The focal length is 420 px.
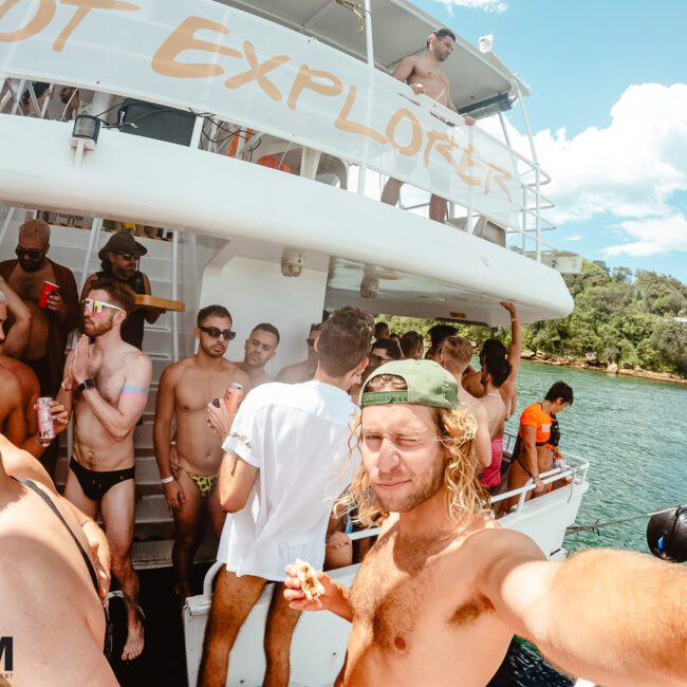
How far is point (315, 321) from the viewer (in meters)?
3.62

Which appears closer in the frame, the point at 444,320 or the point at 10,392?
the point at 10,392

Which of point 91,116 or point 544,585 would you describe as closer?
point 544,585

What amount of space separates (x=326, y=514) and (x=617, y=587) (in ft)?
5.09

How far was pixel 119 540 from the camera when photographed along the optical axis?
97.7 inches

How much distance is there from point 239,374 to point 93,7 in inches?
88.9

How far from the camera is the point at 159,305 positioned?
301cm

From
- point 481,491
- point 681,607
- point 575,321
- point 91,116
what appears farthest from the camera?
point 575,321

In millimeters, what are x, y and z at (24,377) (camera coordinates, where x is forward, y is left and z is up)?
(2299, 1740, -188)

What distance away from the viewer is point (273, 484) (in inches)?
74.0

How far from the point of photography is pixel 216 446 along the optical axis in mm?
2871

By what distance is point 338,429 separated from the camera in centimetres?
188

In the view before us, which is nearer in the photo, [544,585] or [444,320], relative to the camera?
[544,585]

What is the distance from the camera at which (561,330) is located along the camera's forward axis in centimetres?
4403

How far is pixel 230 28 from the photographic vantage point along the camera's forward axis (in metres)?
2.45

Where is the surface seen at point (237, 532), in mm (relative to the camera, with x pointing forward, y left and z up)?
(1949, 492, -874)

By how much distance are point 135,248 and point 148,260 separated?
7.92 feet

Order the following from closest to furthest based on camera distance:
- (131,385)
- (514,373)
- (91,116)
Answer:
(91,116) < (131,385) < (514,373)

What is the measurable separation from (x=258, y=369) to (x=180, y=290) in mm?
2548

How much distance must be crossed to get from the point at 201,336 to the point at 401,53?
414 cm

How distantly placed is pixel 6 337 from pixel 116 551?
146 centimetres

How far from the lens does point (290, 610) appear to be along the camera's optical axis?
214 centimetres

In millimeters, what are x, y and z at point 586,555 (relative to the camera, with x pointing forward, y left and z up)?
(750, -432, -378)
